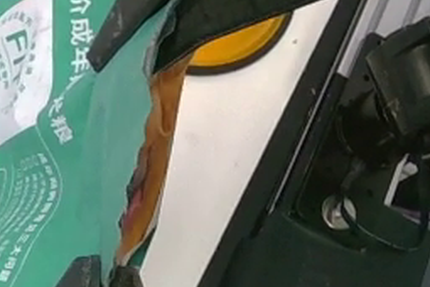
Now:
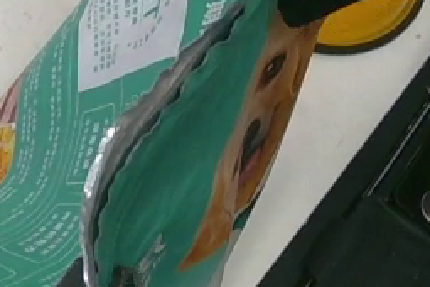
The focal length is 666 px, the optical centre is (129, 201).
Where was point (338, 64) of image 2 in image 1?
[218, 84]
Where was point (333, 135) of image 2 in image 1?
[228, 157]
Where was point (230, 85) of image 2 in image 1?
moved
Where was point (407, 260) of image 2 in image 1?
[317, 270]
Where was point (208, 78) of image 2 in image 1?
moved
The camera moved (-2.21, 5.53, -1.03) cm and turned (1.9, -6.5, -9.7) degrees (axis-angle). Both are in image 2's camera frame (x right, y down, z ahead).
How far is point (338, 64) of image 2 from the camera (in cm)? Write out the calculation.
Same point in image 1: (218, 84)
Lens distortion: small
Without the rotation = (218, 84) rotated by (-1.9, 6.5, 9.7) degrees = (313, 127)
Parallax in y = 127 − 64 = 63 px
Pixels from centre = 127 − 201 = -74 px
Depth = (focal length × move down − pixels from centre × move ahead) / parallax = (666 × 5.53 − (-74) × (-1.03)) / 63 = (3682.98 − 76.22) / 63 = 3606.76 / 63 = 57.3 cm
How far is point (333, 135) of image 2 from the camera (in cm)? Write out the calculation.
Same point in image 1: (228, 157)
Lens distortion: small
Without the rotation = (228, 157) rotated by (-1.9, 6.5, 9.7) degrees = (311, 202)
Parallax in y = 202 − 135 = 67 px
Pixels from centre = 202 − 201 = 1 px
Depth = (focal length × move down − pixels from centre × move ahead) / parallax = (666 × 5.53 − 1 × (-1.03)) / 67 = (3682.98 − (-1.03)) / 67 = 3684.01 / 67 = 55.0 cm
